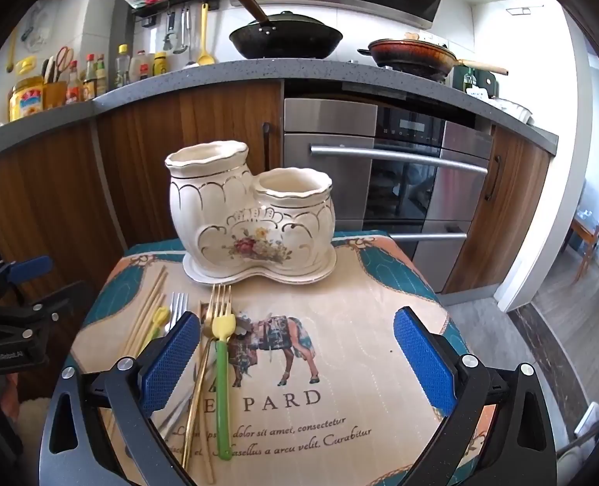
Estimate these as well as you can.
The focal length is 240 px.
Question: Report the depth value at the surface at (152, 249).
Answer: 31.5 centimetres.

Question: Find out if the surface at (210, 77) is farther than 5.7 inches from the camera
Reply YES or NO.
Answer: YES.

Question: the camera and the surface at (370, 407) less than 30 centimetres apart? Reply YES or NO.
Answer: YES.

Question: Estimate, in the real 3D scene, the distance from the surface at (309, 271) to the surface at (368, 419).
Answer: 16.3 centimetres.

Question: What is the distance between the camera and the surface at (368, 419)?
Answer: 14.4 centimetres.

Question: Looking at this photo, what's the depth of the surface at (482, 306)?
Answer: 86.1 centimetres.

